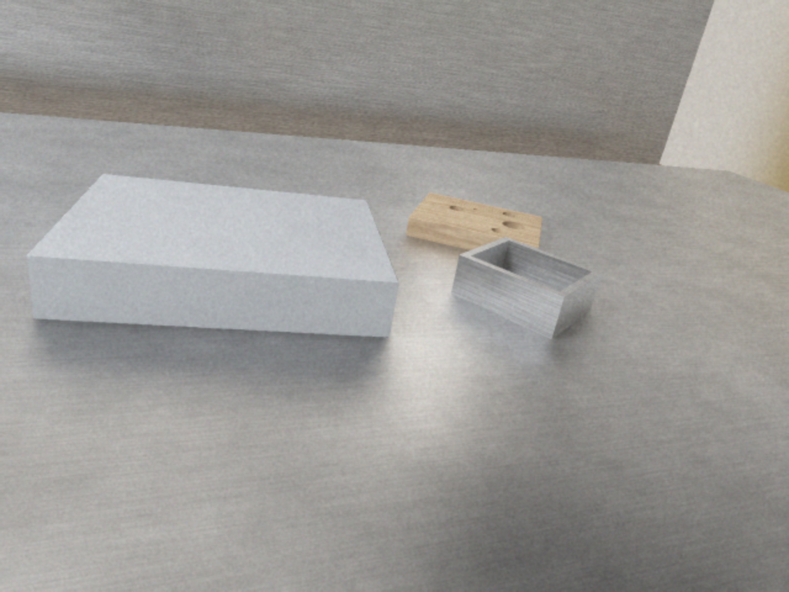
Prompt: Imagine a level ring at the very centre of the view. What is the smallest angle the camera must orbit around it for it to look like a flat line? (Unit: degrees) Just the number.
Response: 25

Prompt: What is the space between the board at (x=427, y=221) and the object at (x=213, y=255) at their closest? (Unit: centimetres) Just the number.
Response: 5.2

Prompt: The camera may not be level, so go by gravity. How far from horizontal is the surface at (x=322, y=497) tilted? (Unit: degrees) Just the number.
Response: 0

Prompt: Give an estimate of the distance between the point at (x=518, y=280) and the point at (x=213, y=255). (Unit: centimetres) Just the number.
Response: 18.5

